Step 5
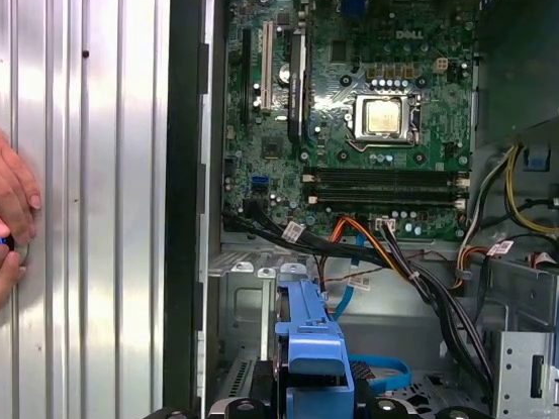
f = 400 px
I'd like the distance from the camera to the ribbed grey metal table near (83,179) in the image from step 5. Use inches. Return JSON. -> {"estimate_in": 17.5}
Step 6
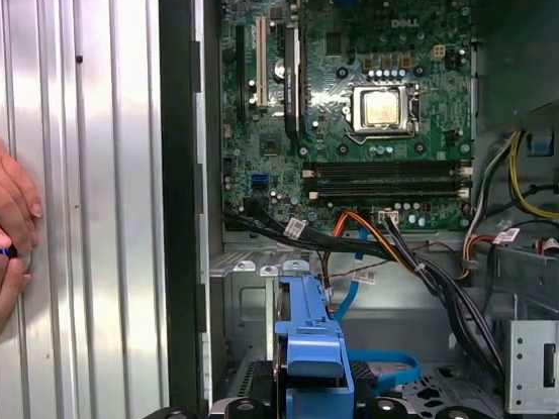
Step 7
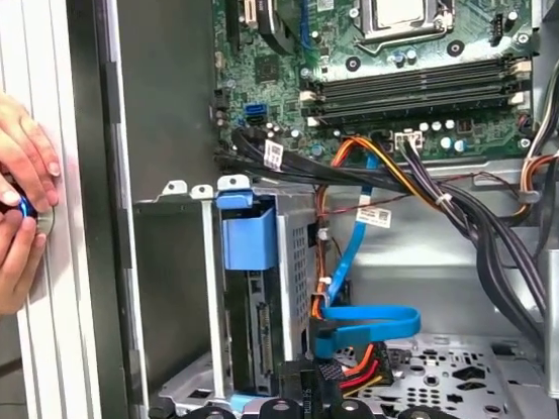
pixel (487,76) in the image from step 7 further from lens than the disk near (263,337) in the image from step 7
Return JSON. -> {"estimate": true}
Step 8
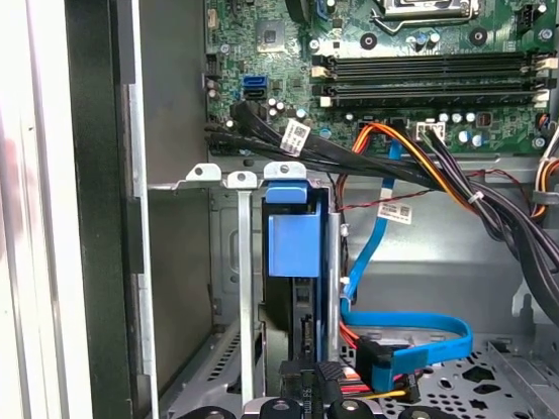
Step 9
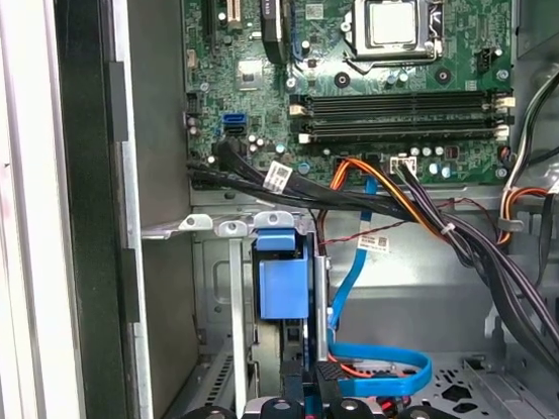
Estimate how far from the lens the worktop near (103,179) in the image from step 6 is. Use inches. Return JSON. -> {"estimate_in": 17.4}
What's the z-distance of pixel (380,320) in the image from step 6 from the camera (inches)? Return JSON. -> {"estimate_in": 16.6}
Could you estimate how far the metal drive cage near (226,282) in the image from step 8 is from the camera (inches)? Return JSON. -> {"estimate_in": 13.1}
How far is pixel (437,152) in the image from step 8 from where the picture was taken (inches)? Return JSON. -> {"estimate_in": 9.8}
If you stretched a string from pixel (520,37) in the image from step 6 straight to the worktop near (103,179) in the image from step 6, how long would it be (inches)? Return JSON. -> {"estimate_in": 16.5}
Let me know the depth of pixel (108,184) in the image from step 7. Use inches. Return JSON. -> {"estimate_in": 8.2}
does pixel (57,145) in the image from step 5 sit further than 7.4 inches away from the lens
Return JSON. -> {"estimate": true}
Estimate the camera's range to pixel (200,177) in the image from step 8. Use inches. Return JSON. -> {"estimate_in": 6.6}
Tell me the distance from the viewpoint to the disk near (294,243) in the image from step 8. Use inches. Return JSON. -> {"estimate_in": 6.6}
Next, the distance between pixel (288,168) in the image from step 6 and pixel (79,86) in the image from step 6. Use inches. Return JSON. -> {"estimate_in": 9.8}
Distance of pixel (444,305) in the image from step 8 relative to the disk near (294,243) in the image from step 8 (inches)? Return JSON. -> {"estimate_in": 8.1}
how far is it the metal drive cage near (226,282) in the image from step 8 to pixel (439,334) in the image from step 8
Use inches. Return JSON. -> {"estimate_in": 6.9}
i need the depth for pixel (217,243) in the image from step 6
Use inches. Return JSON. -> {"estimate_in": 14.9}
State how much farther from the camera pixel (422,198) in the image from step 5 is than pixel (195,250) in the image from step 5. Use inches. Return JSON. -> {"estimate_in": 5.6}
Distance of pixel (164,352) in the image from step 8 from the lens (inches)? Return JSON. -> {"estimate_in": 8.5}
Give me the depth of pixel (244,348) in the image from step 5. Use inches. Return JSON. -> {"estimate_in": 16.9}
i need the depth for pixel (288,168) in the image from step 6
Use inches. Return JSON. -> {"estimate_in": 16.0}
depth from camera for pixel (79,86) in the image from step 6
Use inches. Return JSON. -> {"estimate_in": 17.4}
